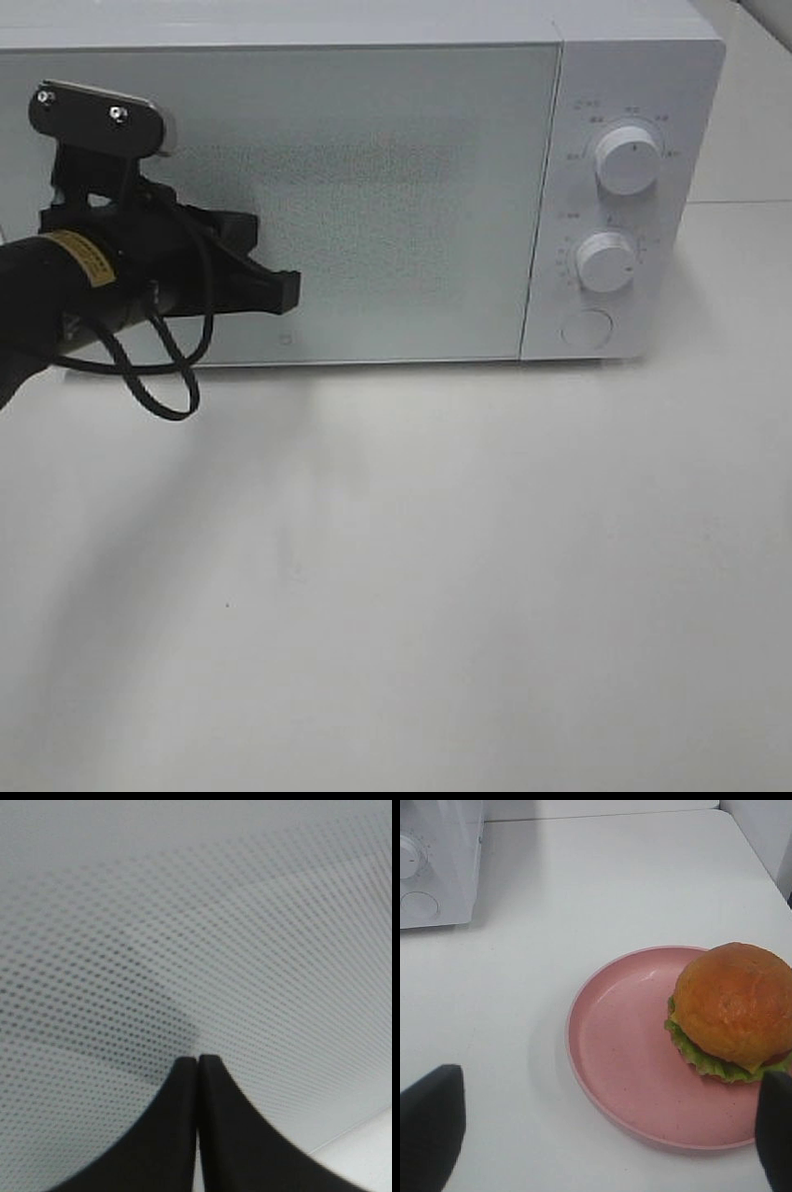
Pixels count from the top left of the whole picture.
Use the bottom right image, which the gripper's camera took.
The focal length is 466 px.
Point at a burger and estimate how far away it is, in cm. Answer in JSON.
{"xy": [739, 1010], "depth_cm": 31.4}
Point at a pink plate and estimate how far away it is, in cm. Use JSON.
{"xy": [625, 1062], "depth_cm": 38.3}
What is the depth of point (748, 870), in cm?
57.4
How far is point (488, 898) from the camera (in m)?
0.542
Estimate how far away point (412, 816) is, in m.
0.405
